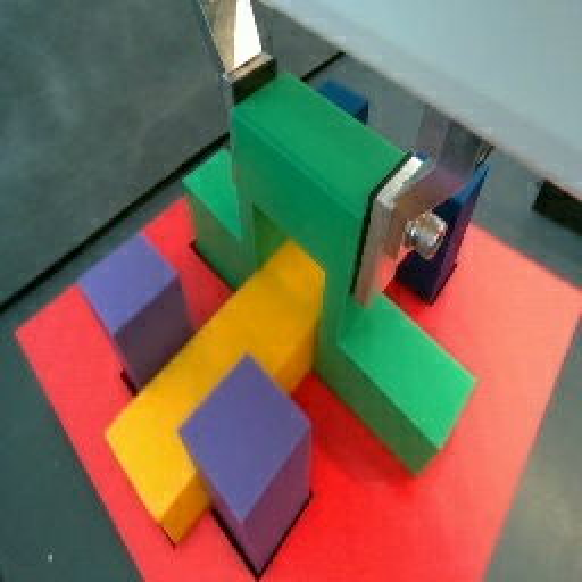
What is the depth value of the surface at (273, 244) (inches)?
roughly 7.1 in

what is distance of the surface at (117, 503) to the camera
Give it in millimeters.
roughly 151 mm

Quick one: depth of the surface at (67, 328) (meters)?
roughly 0.199 m

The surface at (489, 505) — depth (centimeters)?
roughly 14.8 cm

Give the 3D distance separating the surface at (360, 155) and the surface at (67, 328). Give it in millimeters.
roughly 175 mm

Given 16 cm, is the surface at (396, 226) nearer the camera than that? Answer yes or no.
yes

